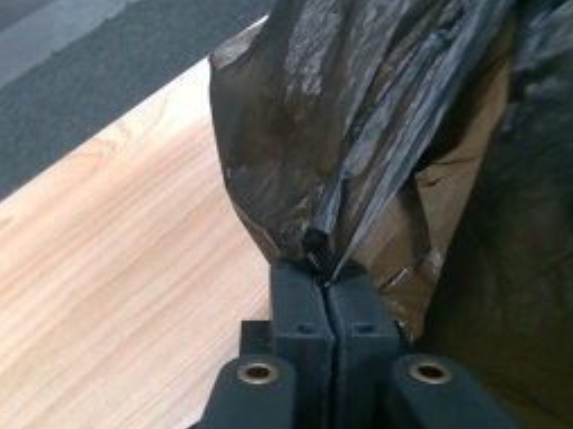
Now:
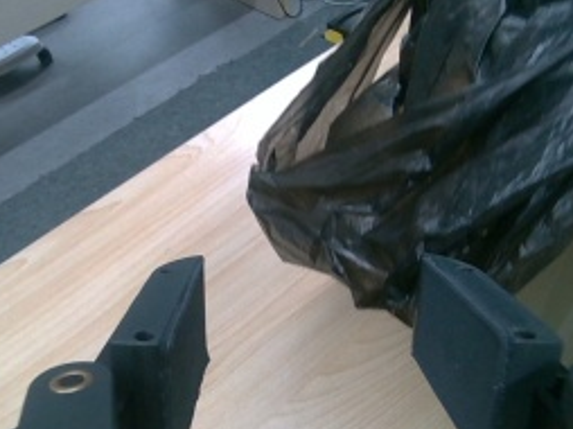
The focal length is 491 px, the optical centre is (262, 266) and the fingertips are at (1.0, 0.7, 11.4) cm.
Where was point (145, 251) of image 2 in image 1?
[43, 294]
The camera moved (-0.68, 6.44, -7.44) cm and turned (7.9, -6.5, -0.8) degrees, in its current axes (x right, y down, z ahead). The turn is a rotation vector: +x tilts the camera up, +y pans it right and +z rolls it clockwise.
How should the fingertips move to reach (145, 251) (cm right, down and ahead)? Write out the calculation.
Match in image 1: (43, 294)
Lens distortion: small
Without the rotation = (43, 294) rotated by (-7.9, 6.5, 0.8) degrees = (103, 358)
Parallax in y = 358 - 251 = 107 px
Pixels from centre = 358 - 266 = 92 px
Depth = (focal length * move down - pixels from centre * move ahead) / parallax = (491 * 6.44 - 92 * (-7.44)) / 107 = (3162.04 - (-684.48)) / 107 = 3846.52 / 107 = 35.9 cm
Right of the camera = (x - centre x) * depth / focal length = (145 - 262) * 35.9 / 491 = -8.6 cm
Down from the camera = (y - centre y) * depth / focal length = (251 - 266) * 35.9 / 491 = -1.1 cm
From the fingertips = (right, down, depth) - fingertips = (-8.6, -1.1, 35.9) - (1.0, 0.7, 11.4) = (-9.6, -1.8, 24.5) cm
Between the fingers? no
